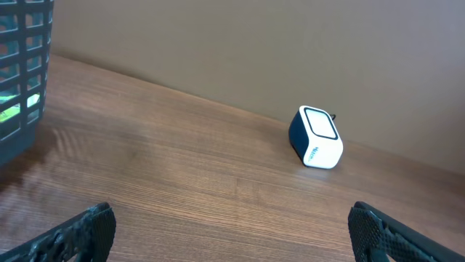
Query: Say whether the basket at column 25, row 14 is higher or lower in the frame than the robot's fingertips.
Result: higher
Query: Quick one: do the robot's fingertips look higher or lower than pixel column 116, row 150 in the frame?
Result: lower
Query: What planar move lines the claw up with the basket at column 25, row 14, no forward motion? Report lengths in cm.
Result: 19.1 cm left, 7.4 cm up
